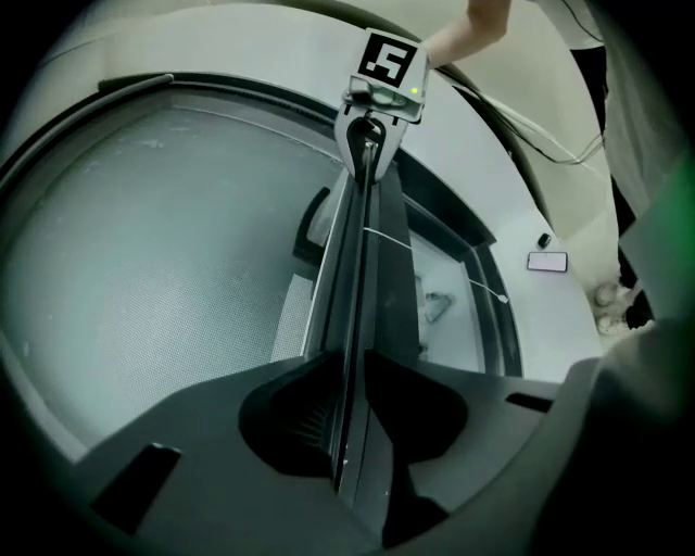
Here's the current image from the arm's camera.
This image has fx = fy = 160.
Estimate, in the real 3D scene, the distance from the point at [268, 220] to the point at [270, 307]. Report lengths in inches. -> ~5.4 inches
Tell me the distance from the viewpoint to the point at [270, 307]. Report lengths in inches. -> Somewhere near 7.3 inches.
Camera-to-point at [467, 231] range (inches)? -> About 25.0 inches.
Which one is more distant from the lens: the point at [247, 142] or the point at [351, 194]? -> My answer is the point at [247, 142].
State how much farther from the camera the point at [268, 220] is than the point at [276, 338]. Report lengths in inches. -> About 2.3 inches.
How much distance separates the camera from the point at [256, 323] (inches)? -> Roughly 6.7 inches from the viewpoint.
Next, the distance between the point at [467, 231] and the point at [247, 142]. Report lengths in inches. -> 33.8 inches or so.
